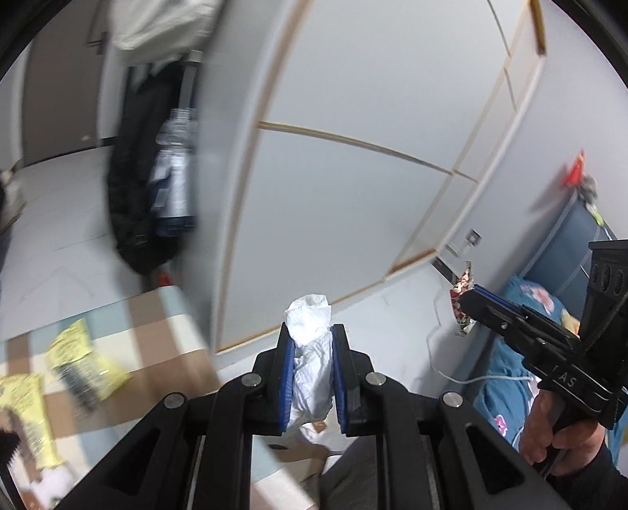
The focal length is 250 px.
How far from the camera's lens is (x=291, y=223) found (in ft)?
1.424

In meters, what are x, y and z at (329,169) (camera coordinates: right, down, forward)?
(0.026, -0.140, 0.398)

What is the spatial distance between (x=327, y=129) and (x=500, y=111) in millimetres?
939

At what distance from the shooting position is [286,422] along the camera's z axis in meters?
0.060

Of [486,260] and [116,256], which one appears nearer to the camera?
[116,256]

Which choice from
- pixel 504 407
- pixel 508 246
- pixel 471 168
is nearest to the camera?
pixel 504 407

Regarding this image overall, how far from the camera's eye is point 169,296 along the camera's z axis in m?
0.331

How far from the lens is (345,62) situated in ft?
0.856

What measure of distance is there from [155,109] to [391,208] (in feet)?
1.932

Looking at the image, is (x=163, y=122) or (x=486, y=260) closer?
(x=163, y=122)

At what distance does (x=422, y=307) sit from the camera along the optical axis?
1.214m

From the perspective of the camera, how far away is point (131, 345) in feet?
0.826

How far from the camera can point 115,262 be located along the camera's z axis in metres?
0.776

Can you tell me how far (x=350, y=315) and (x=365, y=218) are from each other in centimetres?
53.7

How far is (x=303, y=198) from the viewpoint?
16.06 inches

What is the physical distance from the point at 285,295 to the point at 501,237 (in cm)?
138.1

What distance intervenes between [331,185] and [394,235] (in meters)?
0.444

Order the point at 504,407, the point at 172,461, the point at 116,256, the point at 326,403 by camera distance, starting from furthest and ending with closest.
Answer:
the point at 116,256 > the point at 504,407 > the point at 326,403 > the point at 172,461

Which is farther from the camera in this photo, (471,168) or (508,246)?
(508,246)

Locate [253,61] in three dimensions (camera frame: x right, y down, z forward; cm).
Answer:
(-6.8, -22.4, 22.0)

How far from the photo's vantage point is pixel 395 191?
1.961 ft

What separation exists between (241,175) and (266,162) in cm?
3.8

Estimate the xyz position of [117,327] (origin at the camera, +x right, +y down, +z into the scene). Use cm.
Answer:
(-27.1, 9.5, 25.8)
